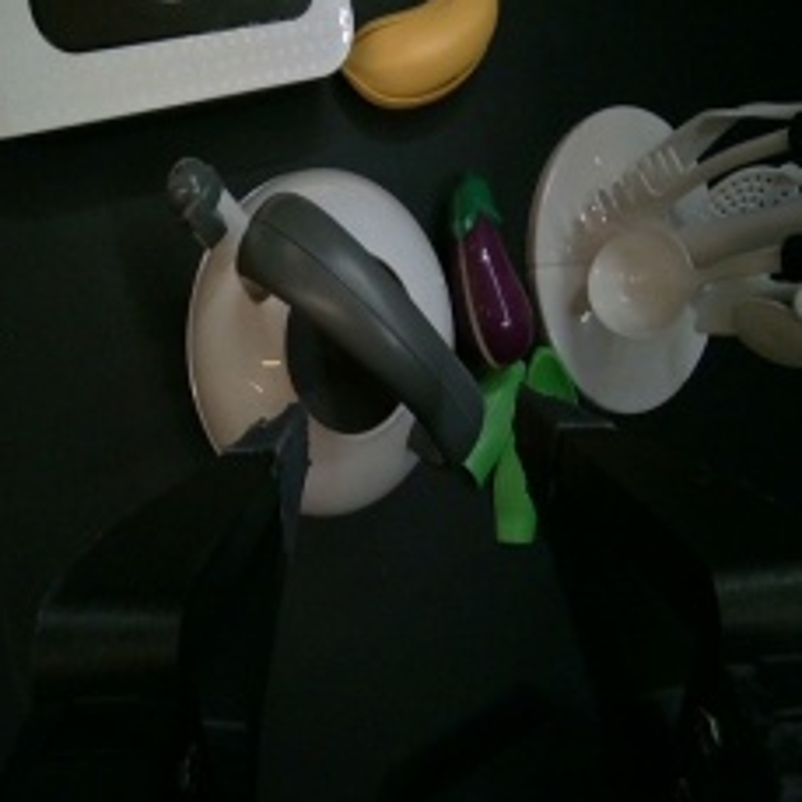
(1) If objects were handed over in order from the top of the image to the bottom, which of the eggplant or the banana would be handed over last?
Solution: the eggplant
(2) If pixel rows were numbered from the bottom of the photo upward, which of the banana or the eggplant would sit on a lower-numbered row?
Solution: the eggplant
